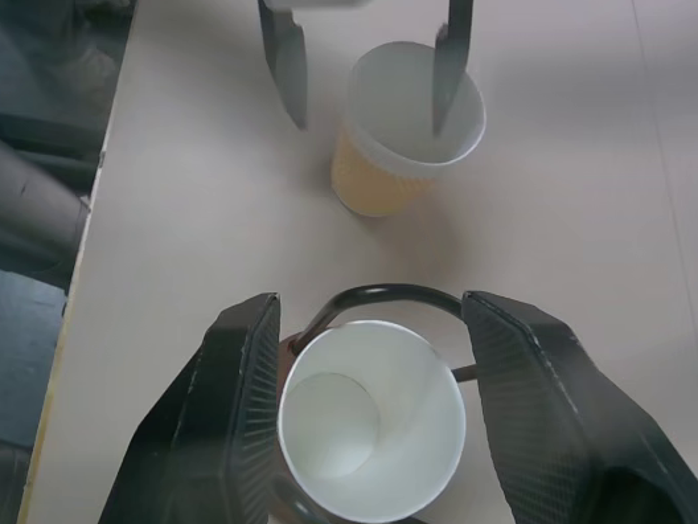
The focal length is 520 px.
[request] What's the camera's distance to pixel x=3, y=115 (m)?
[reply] around 0.936 meters
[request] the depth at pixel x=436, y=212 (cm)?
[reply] around 34.4 centimeters
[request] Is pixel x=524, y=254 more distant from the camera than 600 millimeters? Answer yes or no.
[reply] no
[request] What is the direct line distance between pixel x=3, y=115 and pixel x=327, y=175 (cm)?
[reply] around 90.1 centimeters
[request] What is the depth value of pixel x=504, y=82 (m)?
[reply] around 0.392 meters
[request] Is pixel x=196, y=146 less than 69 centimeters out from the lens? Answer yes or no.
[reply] yes
